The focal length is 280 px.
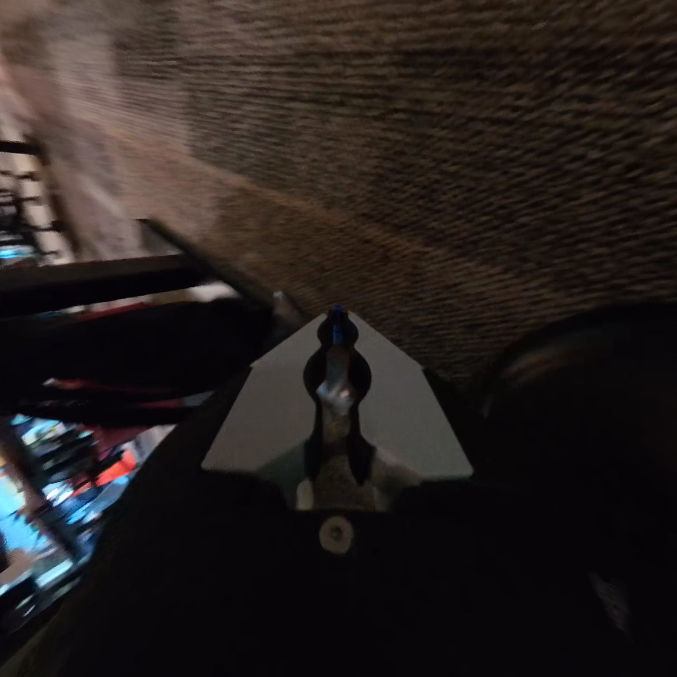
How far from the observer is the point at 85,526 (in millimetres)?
2743

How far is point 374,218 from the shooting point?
12.39 inches

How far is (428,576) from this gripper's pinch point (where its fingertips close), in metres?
0.120

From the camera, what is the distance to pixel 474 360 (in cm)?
28.8

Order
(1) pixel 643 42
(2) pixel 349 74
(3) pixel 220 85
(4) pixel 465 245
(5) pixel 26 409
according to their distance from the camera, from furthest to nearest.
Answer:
1. (3) pixel 220 85
2. (5) pixel 26 409
3. (2) pixel 349 74
4. (4) pixel 465 245
5. (1) pixel 643 42

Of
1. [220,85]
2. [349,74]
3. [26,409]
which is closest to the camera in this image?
[349,74]

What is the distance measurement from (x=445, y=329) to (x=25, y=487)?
3.099 m

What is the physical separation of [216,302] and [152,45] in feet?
1.502

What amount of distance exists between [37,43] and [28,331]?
125.4 centimetres

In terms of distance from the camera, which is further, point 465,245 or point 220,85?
point 220,85

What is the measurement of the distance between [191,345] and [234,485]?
0.499 metres

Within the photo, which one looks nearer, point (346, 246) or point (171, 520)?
point (171, 520)

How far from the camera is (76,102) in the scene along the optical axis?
0.875 m

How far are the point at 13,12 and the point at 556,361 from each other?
200.0 cm

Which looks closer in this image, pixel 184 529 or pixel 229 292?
pixel 184 529

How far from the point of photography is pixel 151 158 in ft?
2.111

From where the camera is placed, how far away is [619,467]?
19.3 cm

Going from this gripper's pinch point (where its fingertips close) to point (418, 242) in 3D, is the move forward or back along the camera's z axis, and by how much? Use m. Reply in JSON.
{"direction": "forward", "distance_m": 0.137}

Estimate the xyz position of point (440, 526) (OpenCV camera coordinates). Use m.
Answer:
(0.018, 0.034, 0.051)

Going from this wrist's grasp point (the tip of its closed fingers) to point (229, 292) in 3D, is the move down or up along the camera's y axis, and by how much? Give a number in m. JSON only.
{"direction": "up", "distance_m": 0.072}

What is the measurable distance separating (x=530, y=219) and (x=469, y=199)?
5.2 cm

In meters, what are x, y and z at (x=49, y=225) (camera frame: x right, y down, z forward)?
(-2.084, -0.814, 2.046)

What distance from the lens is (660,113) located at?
0.167 metres

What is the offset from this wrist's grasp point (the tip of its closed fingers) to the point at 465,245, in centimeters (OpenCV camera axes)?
(11.7, -7.0, 10.8)

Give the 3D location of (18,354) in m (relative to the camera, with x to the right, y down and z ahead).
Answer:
(-0.426, 0.021, 0.378)

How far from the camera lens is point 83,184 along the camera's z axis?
1.128 metres

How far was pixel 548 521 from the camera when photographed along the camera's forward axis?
56 millimetres
